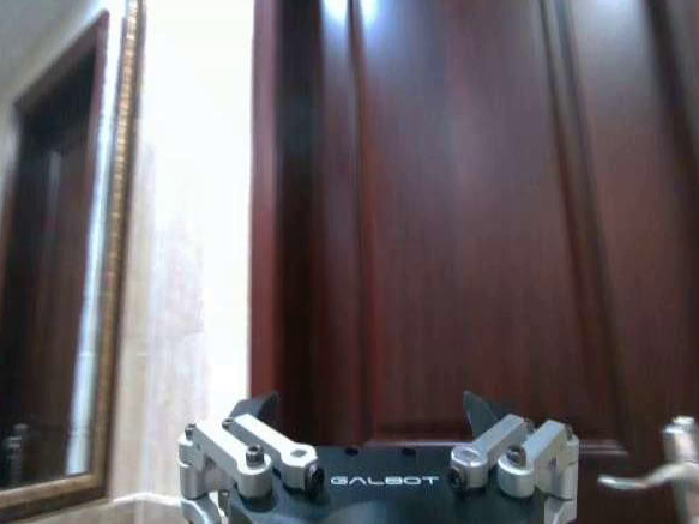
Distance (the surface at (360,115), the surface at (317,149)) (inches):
4.7
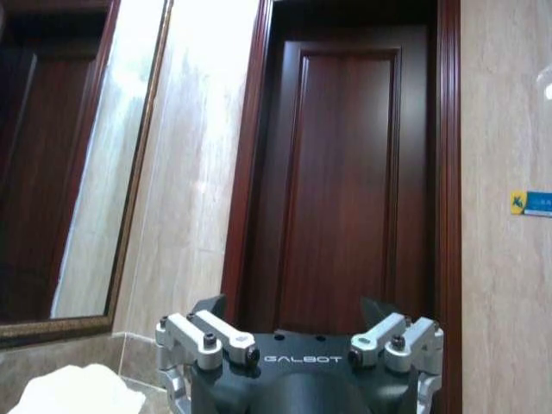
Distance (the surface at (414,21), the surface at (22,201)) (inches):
79.4
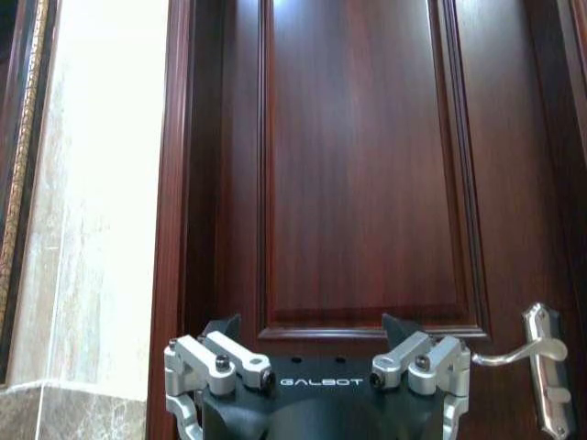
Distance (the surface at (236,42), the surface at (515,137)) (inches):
25.5
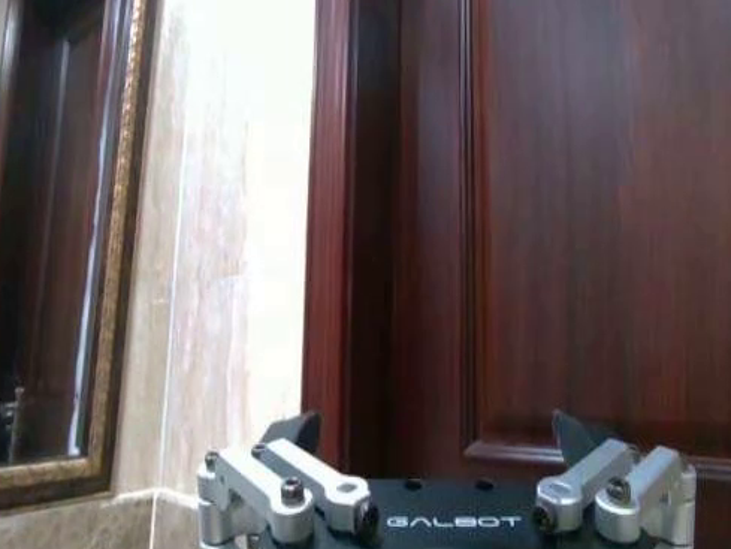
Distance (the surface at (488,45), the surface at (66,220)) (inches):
56.5
